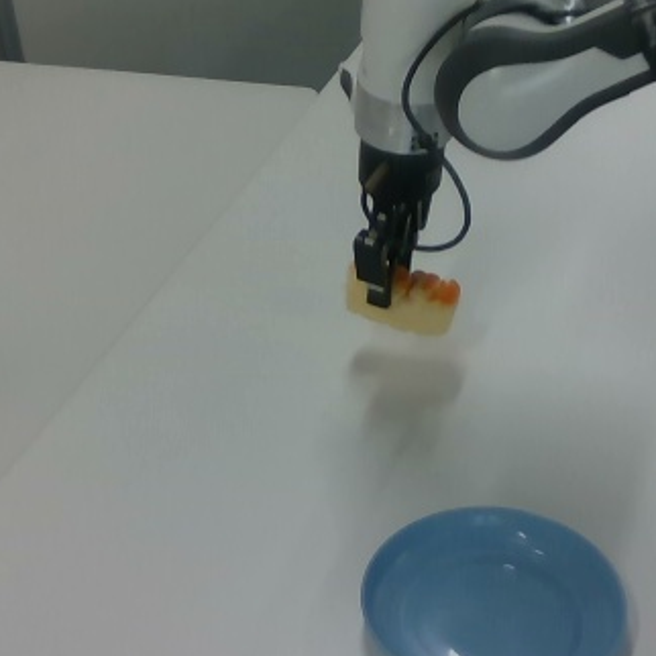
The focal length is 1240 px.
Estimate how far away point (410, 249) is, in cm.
118.7
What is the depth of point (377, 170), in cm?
106.9
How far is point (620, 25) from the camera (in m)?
0.85
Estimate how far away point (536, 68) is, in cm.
87.6
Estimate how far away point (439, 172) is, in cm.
108.4
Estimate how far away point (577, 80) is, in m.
0.88
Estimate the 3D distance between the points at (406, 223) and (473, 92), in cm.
23.1
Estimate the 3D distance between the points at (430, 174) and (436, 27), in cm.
14.6
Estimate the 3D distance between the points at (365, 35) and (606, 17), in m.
0.21
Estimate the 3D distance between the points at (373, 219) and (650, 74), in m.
0.30
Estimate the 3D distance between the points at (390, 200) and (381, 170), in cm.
3.0
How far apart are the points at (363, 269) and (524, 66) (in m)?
0.30
